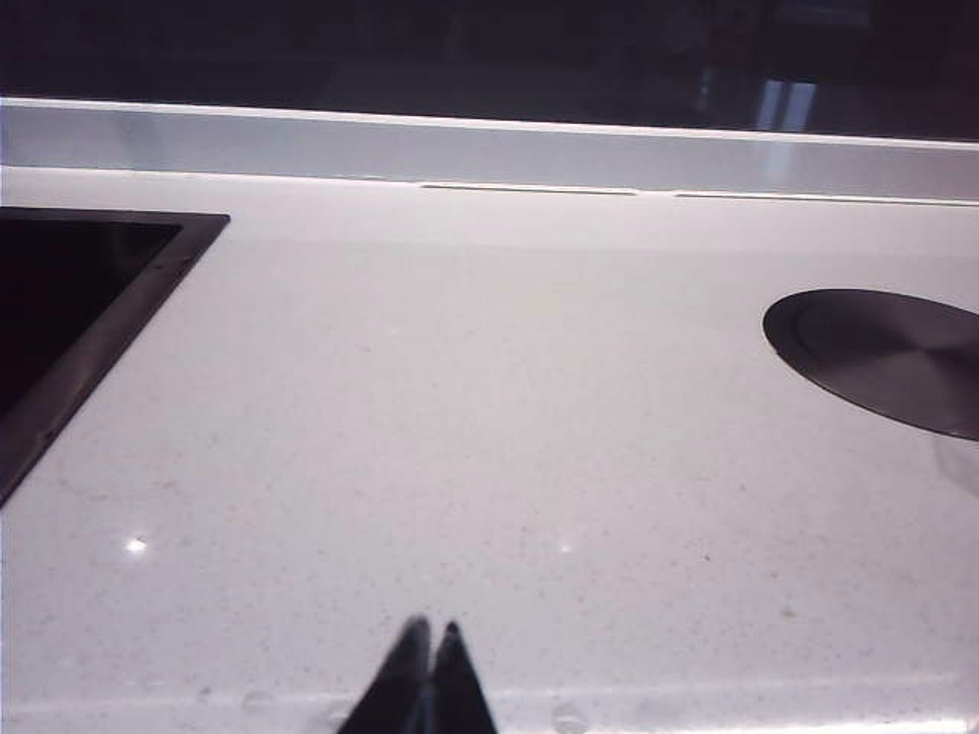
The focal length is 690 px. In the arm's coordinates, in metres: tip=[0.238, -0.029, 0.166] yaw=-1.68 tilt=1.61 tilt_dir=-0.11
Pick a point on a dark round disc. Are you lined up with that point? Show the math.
Dark round disc: at (898, 355)
Where the gripper would land if it went straight down: below the image
Error right in the image ≈ 0.224 m
Error up in the image ≈ 0.277 m
Image right, in the arm's axes = (cos(yaw), sin(yaw)) = (cos(-1.68), sin(-1.68)) = (-0.109, -0.994)
Image up, in the arm's axes = (-sin(yaw), cos(yaw)) = (0.994, -0.109)
Move = error right × image right + error up × image up = 0.224 × (-0.109, -0.994) + 0.277 × (0.994, -0.109) = (0.251, -0.253) m
Target = tip + move = (0.238, -0.029) + (0.251, -0.253) = (0.489, -0.282) m
Length of the move = √(0.251² + (-0.253)²) = 0.356 m
Lined up (within 0.02 m)? 0.356 ≥ 0.02, so no
